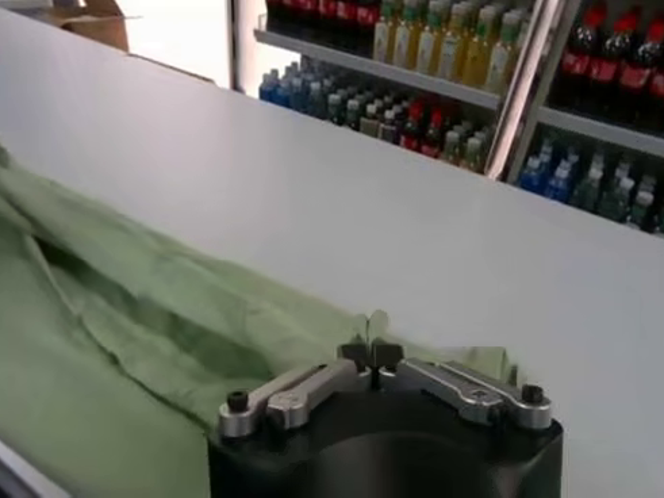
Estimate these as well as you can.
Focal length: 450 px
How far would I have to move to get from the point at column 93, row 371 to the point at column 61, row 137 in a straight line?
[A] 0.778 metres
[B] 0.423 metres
[B] 0.423 metres

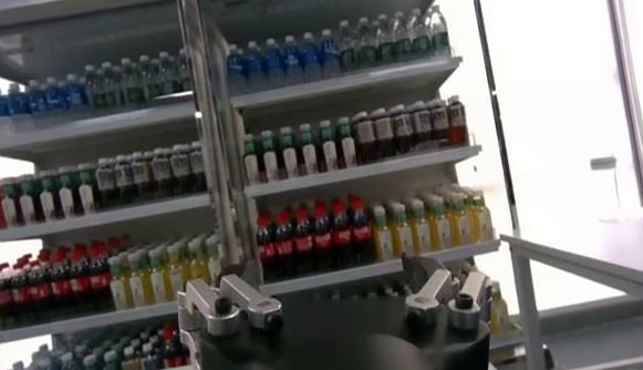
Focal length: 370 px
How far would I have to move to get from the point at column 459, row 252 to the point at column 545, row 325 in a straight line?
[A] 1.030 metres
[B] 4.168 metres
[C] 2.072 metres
[A] 1.030 metres

